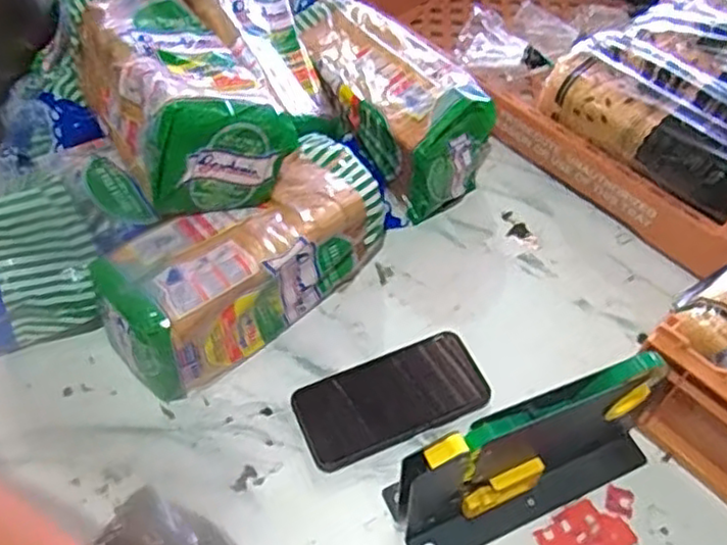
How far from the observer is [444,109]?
2.259ft

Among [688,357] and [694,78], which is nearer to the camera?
[688,357]

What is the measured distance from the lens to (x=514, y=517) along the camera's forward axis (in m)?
0.571

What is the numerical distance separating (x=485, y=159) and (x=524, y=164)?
45 mm

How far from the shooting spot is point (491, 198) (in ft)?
2.564

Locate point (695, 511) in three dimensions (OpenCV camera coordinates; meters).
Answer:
(0.270, 0.195, 0.577)

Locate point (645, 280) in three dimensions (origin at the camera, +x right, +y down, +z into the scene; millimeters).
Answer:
(288, 8, 718)

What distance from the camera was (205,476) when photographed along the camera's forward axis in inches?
23.41

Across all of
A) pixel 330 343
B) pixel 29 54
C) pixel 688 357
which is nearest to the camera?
pixel 688 357

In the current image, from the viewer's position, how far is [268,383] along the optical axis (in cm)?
64.1

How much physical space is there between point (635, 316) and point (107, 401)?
509 mm

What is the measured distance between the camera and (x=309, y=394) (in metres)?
0.616

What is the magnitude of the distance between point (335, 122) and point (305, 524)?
393 mm

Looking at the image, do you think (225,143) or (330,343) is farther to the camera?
(330,343)

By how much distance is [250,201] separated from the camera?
65.3 centimetres

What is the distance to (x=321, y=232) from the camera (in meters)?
0.624

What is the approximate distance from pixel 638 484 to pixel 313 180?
393mm

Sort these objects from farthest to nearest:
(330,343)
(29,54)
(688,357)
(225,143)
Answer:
(29,54), (330,343), (225,143), (688,357)

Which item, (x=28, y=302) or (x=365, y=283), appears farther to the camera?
(x=365, y=283)

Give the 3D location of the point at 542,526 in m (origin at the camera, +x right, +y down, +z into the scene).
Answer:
(0.145, 0.205, 0.570)

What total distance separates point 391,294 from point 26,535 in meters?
0.410

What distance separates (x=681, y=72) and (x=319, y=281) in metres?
0.426

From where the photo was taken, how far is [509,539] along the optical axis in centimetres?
56.3
